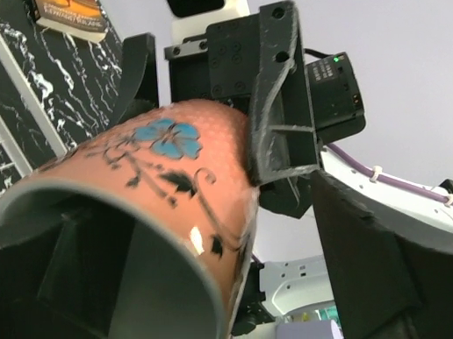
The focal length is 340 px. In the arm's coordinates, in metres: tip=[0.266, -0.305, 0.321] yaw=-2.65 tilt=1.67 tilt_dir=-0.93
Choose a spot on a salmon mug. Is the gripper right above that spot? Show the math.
Salmon mug: at (169, 167)
Spot straight below the gripper: (226, 176)
Error right in the picture ≈ -0.037 m
Error up in the picture ≈ -0.029 m (as if seen from straight overhead; perspective puts the point's pixel above the landing spot)
Picture right, in the arm's axes = (cos(yaw), sin(yaw)) = (cos(-2.65), sin(-2.65)) = (-0.882, -0.472)
Picture up, in the arm's axes = (-sin(yaw), cos(yaw)) = (0.472, -0.882)
Move = error right × picture right + error up × picture up = -0.037 × (-0.882, -0.472) + (-0.029) × (0.472, -0.882) = (0.019, 0.043) m
Target = tip + move = (0.266, -0.305) + (0.019, 0.043) = (0.285, -0.262) m
Length of the move = √(0.019² + 0.043²) = 0.047 m
Lined up (within 0.02 m)? 0.047 ≥ 0.02, so no
